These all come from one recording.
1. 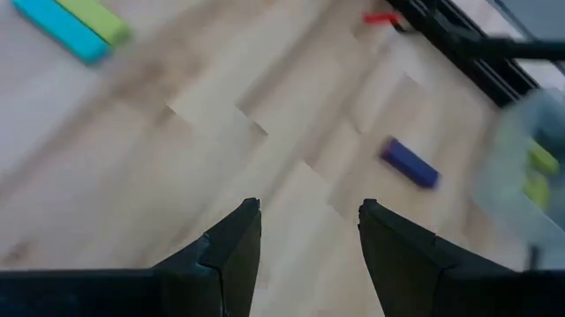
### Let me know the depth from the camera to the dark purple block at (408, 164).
I'd say 0.322 metres.

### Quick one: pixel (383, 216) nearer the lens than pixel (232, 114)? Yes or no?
yes

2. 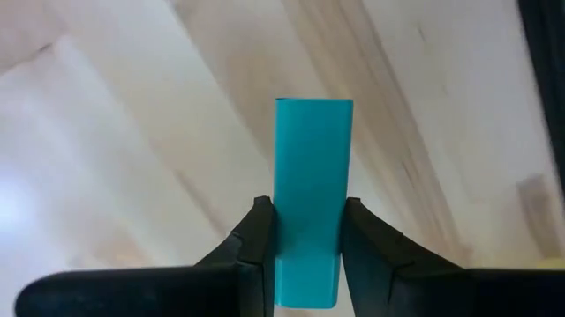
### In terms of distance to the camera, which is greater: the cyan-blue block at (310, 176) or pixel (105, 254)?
Pixel (105, 254), by depth.

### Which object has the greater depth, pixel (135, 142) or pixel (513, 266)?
Pixel (513, 266) is further away.

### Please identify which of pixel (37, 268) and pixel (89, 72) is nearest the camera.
Should be pixel (89, 72).

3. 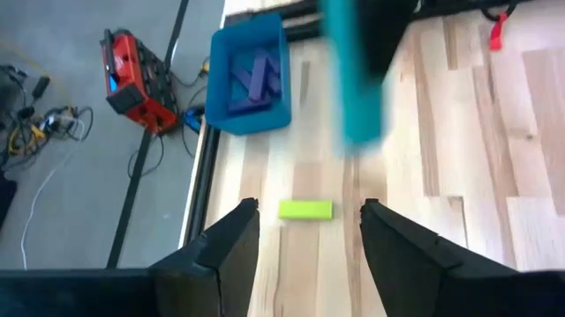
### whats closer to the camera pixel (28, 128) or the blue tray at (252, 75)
The blue tray at (252, 75), by the look of it.

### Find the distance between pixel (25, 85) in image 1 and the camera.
It's 0.229 metres away.

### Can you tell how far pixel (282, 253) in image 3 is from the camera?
About 0.396 metres from the camera.

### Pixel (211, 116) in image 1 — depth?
0.274 metres or so.

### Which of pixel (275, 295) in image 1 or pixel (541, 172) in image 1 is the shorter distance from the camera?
I'd say pixel (275, 295) in image 1.

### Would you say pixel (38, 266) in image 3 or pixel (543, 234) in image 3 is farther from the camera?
My answer is pixel (38, 266) in image 3.

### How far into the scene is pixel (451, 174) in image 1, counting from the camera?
Its depth is about 0.361 metres.

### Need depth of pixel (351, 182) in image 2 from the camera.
That's 0.157 metres.

